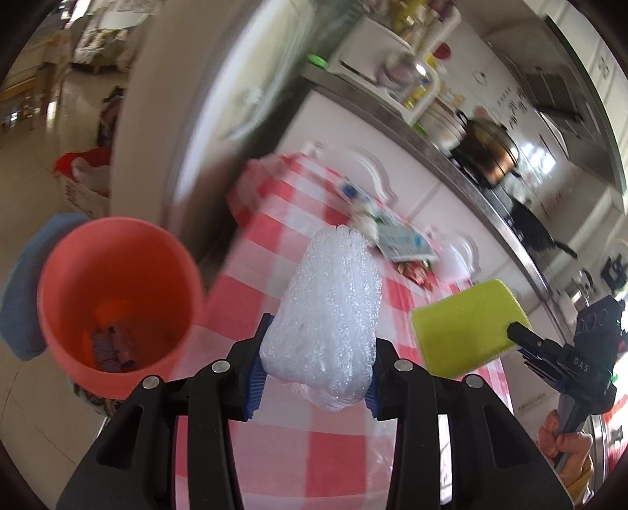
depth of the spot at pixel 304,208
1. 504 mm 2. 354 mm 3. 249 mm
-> 2
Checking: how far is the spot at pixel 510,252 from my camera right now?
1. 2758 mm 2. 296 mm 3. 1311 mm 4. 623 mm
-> 4
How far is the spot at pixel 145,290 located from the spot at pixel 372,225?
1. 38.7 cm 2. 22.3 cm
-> 1
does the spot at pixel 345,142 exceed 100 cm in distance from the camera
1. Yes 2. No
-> 2
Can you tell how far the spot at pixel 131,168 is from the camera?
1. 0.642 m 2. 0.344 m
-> 2
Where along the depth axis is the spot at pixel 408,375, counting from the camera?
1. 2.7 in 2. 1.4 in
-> 1
